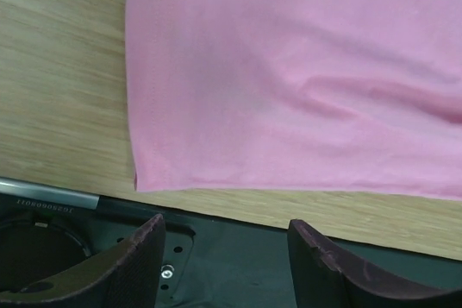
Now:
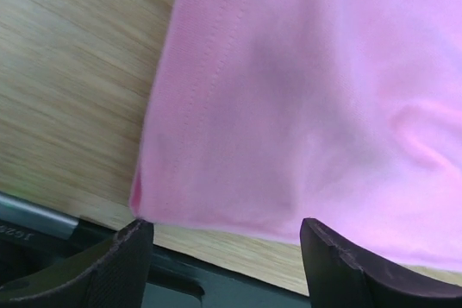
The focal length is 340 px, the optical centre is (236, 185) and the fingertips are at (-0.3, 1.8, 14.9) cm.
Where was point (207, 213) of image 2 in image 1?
[185, 178]
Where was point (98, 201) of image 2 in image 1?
[109, 181]
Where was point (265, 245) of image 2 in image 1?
[229, 193]
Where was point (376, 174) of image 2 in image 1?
[301, 130]
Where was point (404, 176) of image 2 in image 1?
[324, 127]
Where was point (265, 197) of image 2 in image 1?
[223, 160]
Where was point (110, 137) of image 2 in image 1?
[107, 140]
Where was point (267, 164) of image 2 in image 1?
[218, 138]
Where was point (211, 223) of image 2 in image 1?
[190, 185]
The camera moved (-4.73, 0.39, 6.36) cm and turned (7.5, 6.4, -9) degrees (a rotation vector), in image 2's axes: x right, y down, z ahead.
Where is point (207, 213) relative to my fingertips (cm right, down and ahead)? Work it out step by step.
Same point in image 1: (185, 178)
Lens distortion: small
With the camera's turn undone = (185, 178) rotated by (-7.5, -6.4, 9) degrees = (143, 212)
Disparity in x = 143 - 207 = -64 px
Pixels from centre = 143 - 236 = -93 px
Depth = (focal length * move right - pixels from centre * move ahead) / disparity = (340 * (-4.73) - (-93) * 6.36) / (-64) = (-1608.2 - (-591.48)) / (-64) = -1016.72 / (-64) = 15.9 cm
Right of the camera = (x - centre x) * depth / focal length = (207 - 236) * 15.9 / 340 = -1.4 cm
Down from the camera = (y - centre y) * depth / focal length = (213 - 185) * 15.9 / 340 = 1.3 cm
From the fingertips = (right, down, depth) - fingertips = (-1.4, 1.3, 15.9) - (-0.3, 1.8, 14.9) = (-1.1, -0.5, 1.0) cm
Between the fingers? maybe
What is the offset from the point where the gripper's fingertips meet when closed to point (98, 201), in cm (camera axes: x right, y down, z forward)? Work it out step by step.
Same point in image 1: (109, 181)
Lens distortion: small
With the camera's turn undone = (109, 181) rotated by (-7.5, -6.4, 9) degrees = (62, 202)
Disparity in x = 62 - 98 = -36 px
Pixels from centre = 62 - 236 = -174 px
Depth = (focal length * move right - pixels from centre * move ahead) / disparity = (340 * (-4.73) - (-174) * 6.36) / (-36) = (-1608.2 - (-1106.64)) / (-36) = -501.56 / (-36) = 13.9 cm
Right of the camera = (x - centre x) * depth / focal length = (98 - 236) * 13.9 / 340 = -5.6 cm
Down from the camera = (y - centre y) * depth / focal length = (201 - 185) * 13.9 / 340 = 0.7 cm
From the fingertips = (right, down, depth) - fingertips = (-5.6, 0.7, 13.9) - (-0.3, 1.8, 14.9) = (-5.3, -1.1, -1.0) cm
Between the fingers? no
